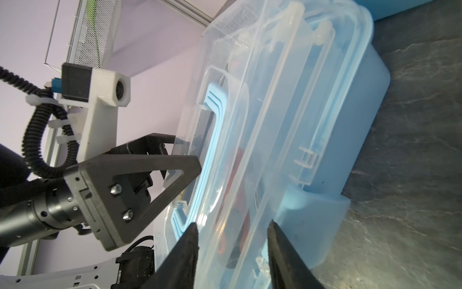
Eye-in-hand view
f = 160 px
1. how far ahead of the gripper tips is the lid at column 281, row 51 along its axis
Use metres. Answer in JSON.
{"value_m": 0.034}
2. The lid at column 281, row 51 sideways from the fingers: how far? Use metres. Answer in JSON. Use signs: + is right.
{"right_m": 0.026}
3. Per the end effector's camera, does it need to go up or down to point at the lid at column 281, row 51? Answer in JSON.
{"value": "up"}
